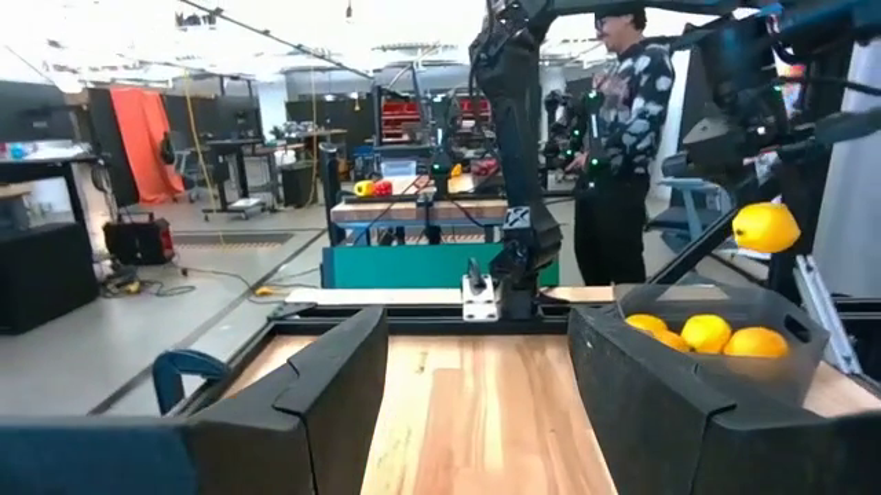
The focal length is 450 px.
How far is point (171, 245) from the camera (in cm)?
421.1
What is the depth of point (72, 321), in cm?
299.6
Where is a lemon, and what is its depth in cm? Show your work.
Position in the image: (708, 329)
Edge pixels: (682, 334), (731, 334)
Apparent size = 731 - 682 = 49 px
Actual size: about 5.7 cm
Distance from the camera = focal length * actual size / apparent size = 450 * 5.7 / 49 = 52.3 cm
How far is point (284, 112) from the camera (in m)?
5.07
